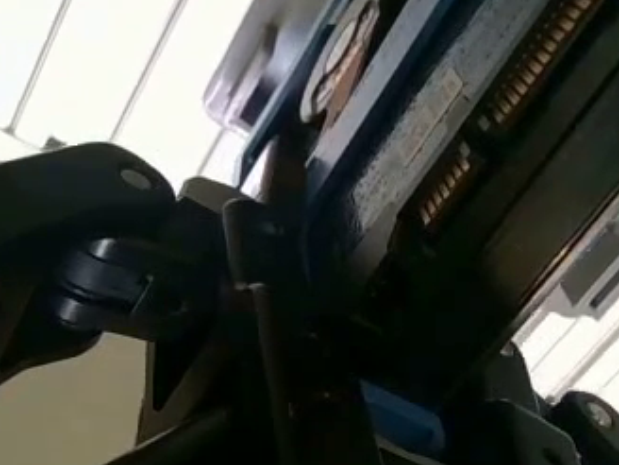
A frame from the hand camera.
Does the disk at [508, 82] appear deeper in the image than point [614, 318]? No.
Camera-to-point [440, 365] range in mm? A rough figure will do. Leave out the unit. 106
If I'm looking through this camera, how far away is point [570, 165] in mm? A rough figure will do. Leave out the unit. 94
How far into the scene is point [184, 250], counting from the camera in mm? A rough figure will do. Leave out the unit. 106
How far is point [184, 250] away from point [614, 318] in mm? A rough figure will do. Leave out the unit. 313
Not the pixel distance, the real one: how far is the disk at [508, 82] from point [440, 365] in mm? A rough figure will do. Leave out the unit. 40
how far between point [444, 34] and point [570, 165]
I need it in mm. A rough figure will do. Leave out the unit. 37
